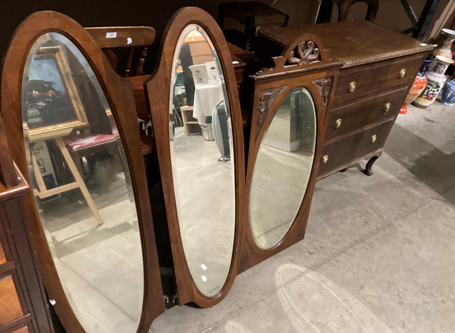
Question: need width of the beveled mirror glass at 202,159
I need it in centimeters. Number only.
Answer: 24

Question: Determine the length of the wooden mirror frame at 165,148. I need it in centimeters. Number only.
Answer: 108

Question: The beveled mirror glass at 202,159 length? I need it in centimeters. Number only.
Answer: 105

